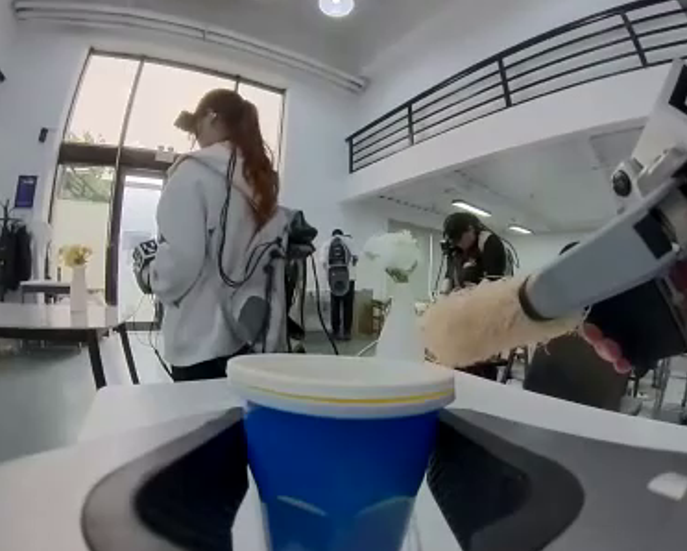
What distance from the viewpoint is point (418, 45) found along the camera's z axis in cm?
376.7

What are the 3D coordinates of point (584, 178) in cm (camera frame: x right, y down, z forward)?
(348.0, -139.2, 319.7)

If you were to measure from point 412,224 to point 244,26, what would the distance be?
5.09 metres

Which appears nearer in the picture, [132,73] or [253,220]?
[253,220]

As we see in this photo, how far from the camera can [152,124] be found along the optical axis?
3.45 metres

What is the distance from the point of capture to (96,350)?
840 millimetres

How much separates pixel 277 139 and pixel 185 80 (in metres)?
1.91

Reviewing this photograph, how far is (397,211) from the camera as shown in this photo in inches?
231.93

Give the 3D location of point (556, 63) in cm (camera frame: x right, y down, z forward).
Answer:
(238.0, -233.5, 220.7)

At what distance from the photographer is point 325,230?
4.97 metres

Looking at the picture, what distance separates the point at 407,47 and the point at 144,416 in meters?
5.71

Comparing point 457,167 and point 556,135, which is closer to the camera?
point 556,135

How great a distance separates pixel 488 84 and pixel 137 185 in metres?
5.03

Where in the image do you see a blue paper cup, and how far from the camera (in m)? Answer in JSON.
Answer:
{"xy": [342, 492], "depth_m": 0.074}

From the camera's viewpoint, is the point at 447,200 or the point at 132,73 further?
the point at 447,200

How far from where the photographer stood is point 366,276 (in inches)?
215.52

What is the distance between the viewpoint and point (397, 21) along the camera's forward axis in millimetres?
3752

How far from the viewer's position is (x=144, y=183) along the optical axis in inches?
138.45
